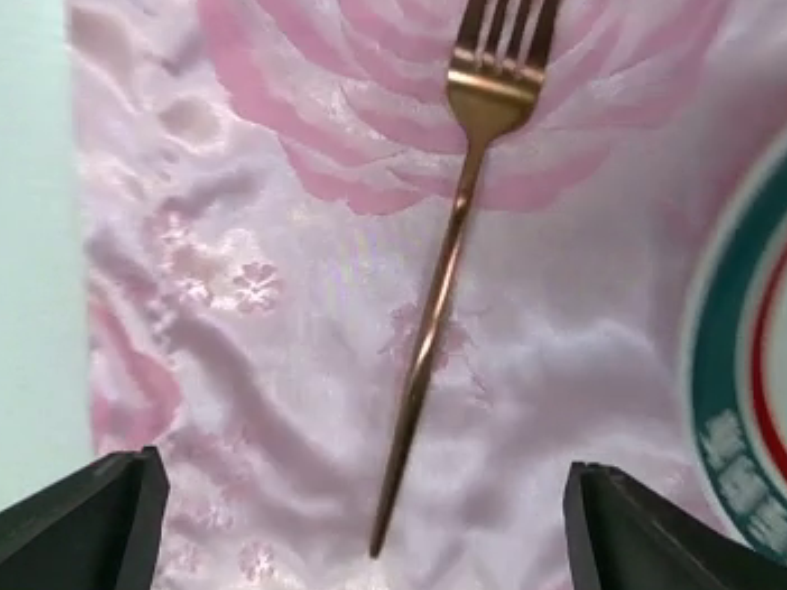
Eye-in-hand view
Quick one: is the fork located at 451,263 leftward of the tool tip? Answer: no
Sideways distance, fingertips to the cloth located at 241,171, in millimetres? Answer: Approximately 42 millimetres left.
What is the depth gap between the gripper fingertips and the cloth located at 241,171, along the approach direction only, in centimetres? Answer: 13.8 centimetres more.
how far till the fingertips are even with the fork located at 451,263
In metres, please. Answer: That'd be 0.119 metres.
